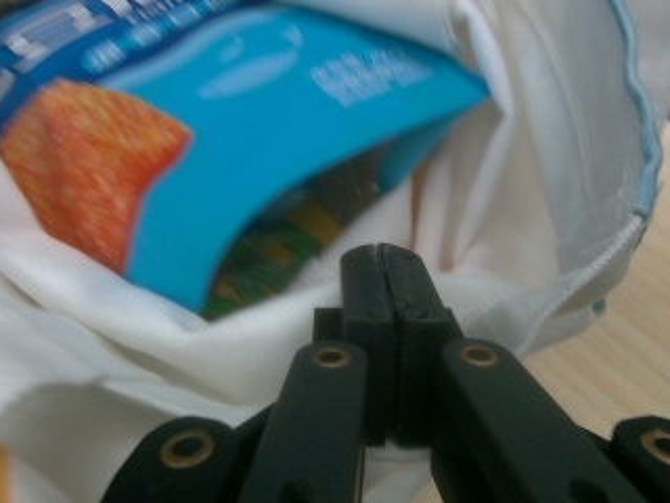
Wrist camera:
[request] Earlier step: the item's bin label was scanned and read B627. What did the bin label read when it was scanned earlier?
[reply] The bin label read B627.
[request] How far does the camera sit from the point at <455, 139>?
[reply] Approximately 13.9 cm.
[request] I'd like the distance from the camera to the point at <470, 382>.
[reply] Approximately 6.4 cm.
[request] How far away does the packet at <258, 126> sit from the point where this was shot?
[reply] Approximately 11.8 cm.
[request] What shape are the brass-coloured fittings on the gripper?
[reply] Round, like rings
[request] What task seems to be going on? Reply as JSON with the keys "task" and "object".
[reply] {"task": "packing an item into a cloth bag or taking it out", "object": "blue package"}
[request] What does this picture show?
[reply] A black gripper is in front of a white cloth bag with blue trim, which holds a blue package with an orange-brown food picture on it.
